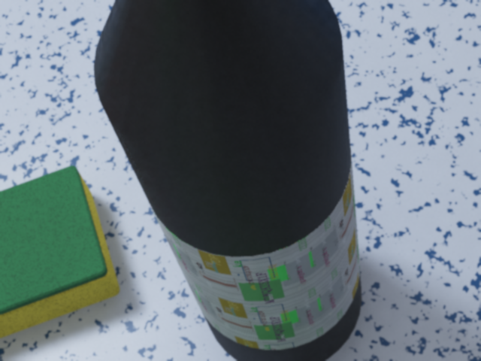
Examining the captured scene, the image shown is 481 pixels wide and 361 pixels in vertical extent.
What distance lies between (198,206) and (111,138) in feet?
0.876

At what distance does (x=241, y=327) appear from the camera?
464mm

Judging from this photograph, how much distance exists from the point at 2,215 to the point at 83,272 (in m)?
0.063

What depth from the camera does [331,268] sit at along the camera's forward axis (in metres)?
0.432

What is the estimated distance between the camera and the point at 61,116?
2.038 ft

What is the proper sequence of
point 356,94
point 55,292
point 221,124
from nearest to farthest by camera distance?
point 221,124 → point 55,292 → point 356,94

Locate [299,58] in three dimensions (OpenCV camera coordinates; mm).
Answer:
(19, -39, 313)

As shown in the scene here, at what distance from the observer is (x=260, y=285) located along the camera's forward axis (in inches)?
16.24

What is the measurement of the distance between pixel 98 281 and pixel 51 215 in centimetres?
4.8

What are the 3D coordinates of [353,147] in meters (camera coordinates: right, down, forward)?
(0.068, -0.020, 0.581)

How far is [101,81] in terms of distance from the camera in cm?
33.4

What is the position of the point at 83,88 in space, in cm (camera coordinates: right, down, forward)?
(-10.2, -6.0, 62.9)

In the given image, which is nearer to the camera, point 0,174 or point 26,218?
point 26,218

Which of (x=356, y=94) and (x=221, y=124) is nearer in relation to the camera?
(x=221, y=124)

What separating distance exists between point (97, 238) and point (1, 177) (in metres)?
0.103

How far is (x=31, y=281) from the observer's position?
1.738 feet

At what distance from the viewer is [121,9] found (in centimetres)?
31.0

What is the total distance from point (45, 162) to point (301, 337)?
8.58 inches

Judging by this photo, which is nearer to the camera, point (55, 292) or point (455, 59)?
point (55, 292)

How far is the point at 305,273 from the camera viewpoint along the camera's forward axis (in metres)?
0.415

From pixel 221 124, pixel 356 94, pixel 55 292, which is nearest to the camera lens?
pixel 221 124

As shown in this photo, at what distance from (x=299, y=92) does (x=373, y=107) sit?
284 millimetres

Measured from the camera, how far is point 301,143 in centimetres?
32.9
